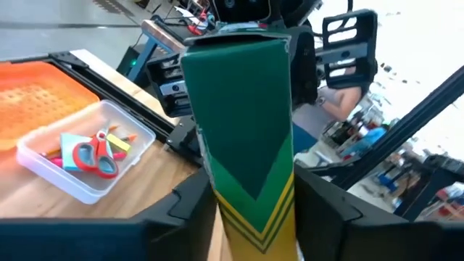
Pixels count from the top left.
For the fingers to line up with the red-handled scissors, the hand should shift 226mm left.
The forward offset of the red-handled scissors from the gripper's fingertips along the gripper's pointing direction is 226mm.
